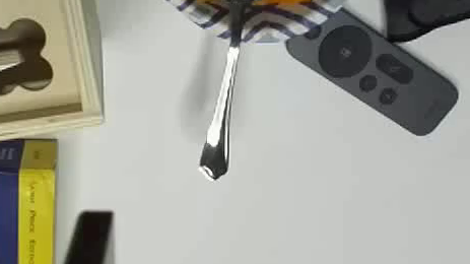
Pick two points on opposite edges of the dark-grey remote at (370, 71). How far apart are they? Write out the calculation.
Actual size ≈ 4.4 cm
Opposite edges: (355, 96), (389, 43)
Apparent size = √((389 − 355)² + (96 − 43)²) = 63 px
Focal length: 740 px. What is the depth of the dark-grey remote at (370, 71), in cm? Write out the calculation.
Distance from the camera = focal length × actual size ÷ apparent size = 740 × 4.4 ÷ 63 = 51.7 cm
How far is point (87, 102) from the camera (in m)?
0.391
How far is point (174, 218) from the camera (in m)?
0.584
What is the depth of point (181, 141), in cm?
55.4
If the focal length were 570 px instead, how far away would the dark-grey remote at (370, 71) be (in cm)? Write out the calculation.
Distance from the camera = focal length × actual size ÷ apparent size = 570 × 4.4 ÷ 63 = 39.8 cm
